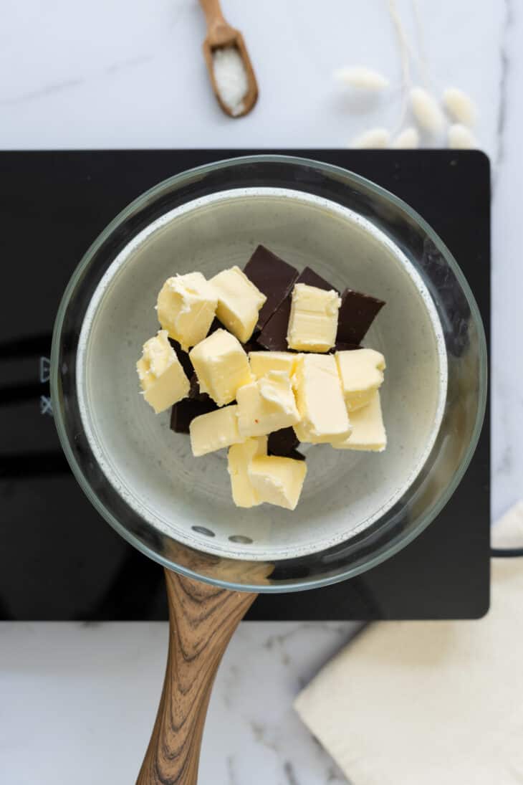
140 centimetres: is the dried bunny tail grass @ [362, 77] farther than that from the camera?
No.

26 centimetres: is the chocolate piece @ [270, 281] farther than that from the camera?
Yes.

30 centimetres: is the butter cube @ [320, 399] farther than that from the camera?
Yes.

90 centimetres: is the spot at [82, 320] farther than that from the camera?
No.

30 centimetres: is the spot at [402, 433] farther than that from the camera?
Yes.

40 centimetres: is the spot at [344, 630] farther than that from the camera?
Yes.

